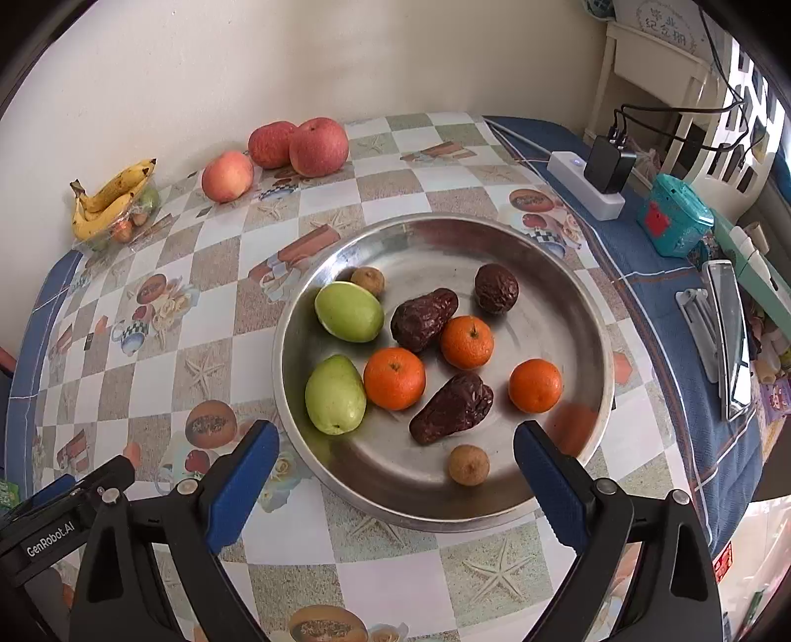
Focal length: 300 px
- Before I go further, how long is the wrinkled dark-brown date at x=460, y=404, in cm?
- Estimated 5 centimetres.
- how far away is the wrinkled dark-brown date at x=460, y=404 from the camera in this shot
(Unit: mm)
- Close to 166 millimetres.
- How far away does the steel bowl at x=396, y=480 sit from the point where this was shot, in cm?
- It's roughly 17 centimetres from the lens.
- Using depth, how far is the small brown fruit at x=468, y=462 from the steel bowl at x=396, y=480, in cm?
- It's about 4 centimetres.
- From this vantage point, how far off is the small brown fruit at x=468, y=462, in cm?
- Roughly 16 centimetres from the viewpoint.
